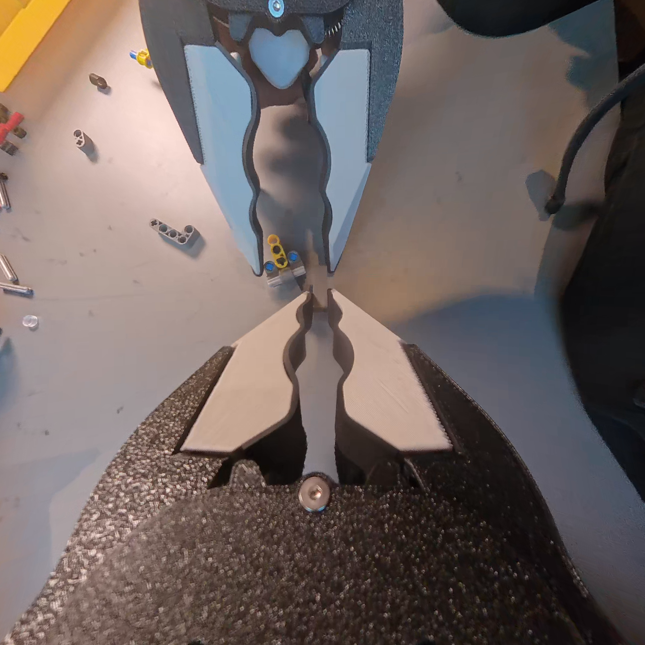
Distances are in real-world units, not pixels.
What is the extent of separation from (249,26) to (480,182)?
0.158 meters

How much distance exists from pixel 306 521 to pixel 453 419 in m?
0.045

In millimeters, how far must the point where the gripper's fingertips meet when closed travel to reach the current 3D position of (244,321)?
61

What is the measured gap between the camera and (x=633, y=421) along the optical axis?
13.5cm

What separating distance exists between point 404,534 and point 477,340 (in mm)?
150

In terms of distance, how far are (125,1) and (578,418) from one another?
454 millimetres

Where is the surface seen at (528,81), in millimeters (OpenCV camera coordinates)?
(146, -170, 191)

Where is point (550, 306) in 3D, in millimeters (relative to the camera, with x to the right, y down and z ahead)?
(143, -10, 169)

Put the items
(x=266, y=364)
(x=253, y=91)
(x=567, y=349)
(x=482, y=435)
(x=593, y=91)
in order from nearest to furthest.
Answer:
(x=482, y=435) < (x=266, y=364) < (x=253, y=91) < (x=567, y=349) < (x=593, y=91)

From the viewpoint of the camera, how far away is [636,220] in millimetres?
135

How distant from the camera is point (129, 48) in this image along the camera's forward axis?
0.217m

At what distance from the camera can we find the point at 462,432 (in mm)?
68

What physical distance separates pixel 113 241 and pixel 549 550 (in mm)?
260

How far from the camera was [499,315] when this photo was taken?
171 millimetres

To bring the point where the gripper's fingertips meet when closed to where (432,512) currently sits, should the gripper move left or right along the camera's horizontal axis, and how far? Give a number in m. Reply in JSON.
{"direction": "right", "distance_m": 0.020}

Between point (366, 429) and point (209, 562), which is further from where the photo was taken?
point (366, 429)

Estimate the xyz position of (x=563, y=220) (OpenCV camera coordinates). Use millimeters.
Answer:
(157, -66, 176)

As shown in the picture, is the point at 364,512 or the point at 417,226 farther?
the point at 417,226

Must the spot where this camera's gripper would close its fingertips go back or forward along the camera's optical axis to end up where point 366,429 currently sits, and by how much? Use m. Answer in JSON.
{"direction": "back", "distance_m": 0.084}

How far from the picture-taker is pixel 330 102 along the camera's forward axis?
0.119 meters

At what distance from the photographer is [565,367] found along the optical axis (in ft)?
0.538

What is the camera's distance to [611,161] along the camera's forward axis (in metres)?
0.177

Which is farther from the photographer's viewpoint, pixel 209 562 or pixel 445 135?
pixel 445 135

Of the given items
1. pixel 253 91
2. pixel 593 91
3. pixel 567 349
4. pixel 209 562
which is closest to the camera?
pixel 209 562

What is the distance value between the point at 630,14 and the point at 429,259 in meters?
0.233

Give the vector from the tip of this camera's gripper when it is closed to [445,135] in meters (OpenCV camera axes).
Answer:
(0.086, -0.117, 0.037)

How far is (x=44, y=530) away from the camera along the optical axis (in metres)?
0.169
